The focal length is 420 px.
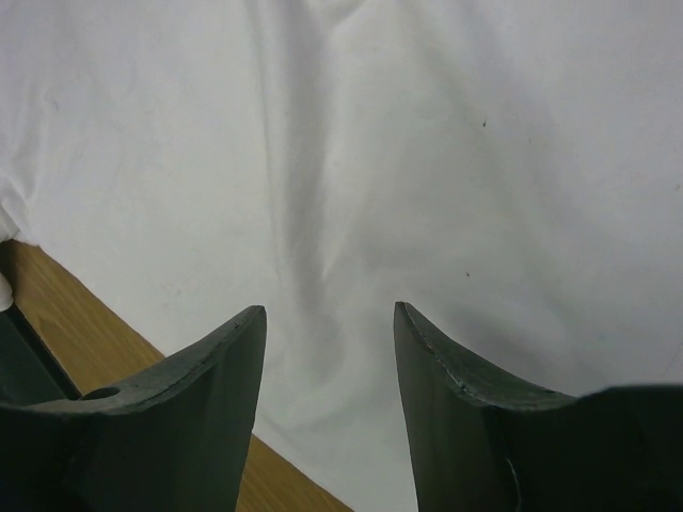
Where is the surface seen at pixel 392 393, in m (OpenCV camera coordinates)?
(0.025, 0.068, 0.214)

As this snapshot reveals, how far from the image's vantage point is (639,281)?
0.161 metres

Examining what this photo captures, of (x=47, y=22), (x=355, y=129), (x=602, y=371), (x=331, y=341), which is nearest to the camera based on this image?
(x=602, y=371)

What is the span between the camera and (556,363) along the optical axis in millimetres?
178

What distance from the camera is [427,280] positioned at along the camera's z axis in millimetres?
197

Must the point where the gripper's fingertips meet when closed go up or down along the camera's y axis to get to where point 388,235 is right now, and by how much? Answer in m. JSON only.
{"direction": "up", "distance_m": 0.031}

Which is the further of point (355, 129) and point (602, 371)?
point (355, 129)

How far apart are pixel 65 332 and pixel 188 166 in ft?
0.624

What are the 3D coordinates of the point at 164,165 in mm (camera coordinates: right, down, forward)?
(-109, -57, 257)

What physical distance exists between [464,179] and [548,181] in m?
0.033

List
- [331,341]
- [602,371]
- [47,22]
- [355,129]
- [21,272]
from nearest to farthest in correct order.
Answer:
[602,371] < [355,129] < [331,341] < [47,22] < [21,272]

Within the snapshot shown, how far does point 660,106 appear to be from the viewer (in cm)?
15.0

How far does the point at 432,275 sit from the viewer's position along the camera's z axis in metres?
0.196

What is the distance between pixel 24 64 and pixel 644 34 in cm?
36.9

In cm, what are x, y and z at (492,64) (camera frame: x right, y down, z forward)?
(6.1, -8.0, 17.1)

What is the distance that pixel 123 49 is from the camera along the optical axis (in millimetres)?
256

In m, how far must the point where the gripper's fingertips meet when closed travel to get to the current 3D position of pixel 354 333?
0.072

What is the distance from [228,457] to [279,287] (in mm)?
140

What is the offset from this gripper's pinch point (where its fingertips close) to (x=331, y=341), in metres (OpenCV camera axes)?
(-0.001, 0.025, 0.076)

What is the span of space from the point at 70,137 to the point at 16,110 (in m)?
0.056

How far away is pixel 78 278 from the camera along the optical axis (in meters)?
0.312

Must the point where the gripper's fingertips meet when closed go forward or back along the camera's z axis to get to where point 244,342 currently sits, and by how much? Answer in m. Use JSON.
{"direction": "back", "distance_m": 0.034}

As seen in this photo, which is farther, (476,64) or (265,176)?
(265,176)

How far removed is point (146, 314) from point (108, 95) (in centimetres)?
14.5

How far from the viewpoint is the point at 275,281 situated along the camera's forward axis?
235mm

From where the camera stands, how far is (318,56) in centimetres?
20.3
